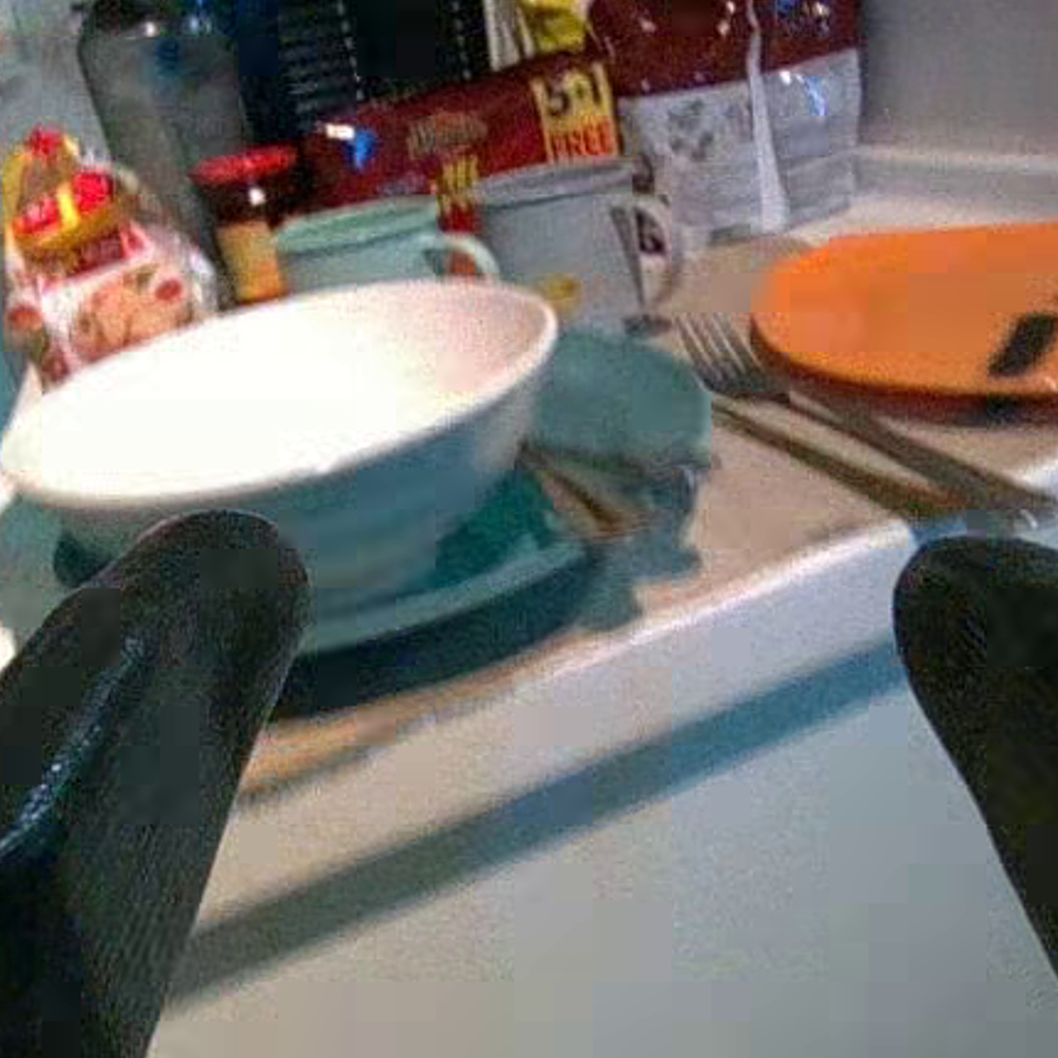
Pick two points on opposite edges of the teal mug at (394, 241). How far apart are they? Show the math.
Actual size ≈ 8.4 cm
Endpoints: (279, 250), (470, 236)
Apparent size = sqrt((470 - 279)^2 + (250 - 236)^2) = 192 px
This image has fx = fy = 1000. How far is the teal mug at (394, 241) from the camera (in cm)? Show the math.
Depth = focal length * actual size / apparent size = 1000 * 8.4 / 192 = 43.8 cm
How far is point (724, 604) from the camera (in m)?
0.27
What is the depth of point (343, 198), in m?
0.56
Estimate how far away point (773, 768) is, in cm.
32.0
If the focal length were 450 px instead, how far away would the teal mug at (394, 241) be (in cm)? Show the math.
Depth = focal length * actual size / apparent size = 450 * 8.4 / 192 = 19.7 cm
